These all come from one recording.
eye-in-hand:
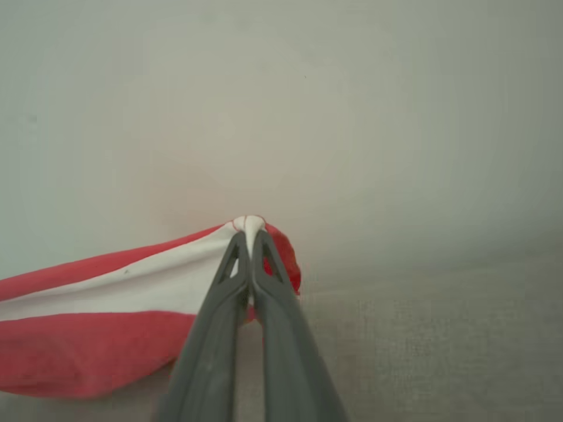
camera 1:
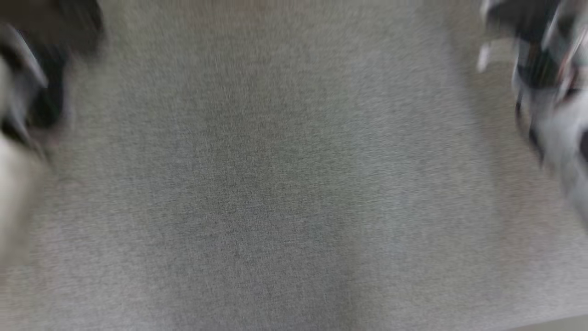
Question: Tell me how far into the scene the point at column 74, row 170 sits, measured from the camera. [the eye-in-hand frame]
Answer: 392 mm.

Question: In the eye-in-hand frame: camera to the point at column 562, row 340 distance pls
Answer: 178 mm.

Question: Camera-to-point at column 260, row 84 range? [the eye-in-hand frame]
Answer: 309 mm.

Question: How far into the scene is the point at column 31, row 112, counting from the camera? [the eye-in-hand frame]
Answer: 352 mm.

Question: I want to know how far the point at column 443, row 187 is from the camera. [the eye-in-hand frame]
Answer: 349 mm.

